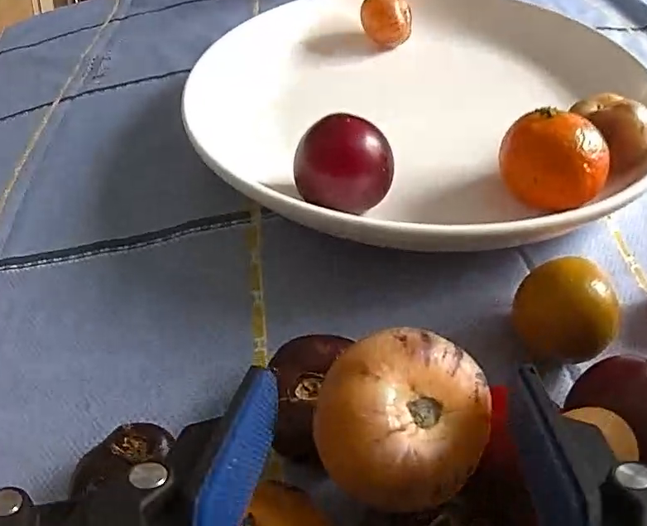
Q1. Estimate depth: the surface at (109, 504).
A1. about 0.069 m

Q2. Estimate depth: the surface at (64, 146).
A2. about 0.292 m

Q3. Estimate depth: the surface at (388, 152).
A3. about 0.196 m

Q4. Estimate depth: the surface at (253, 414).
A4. about 0.104 m

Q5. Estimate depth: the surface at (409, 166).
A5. about 0.237 m

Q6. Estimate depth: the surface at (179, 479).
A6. about 0.079 m

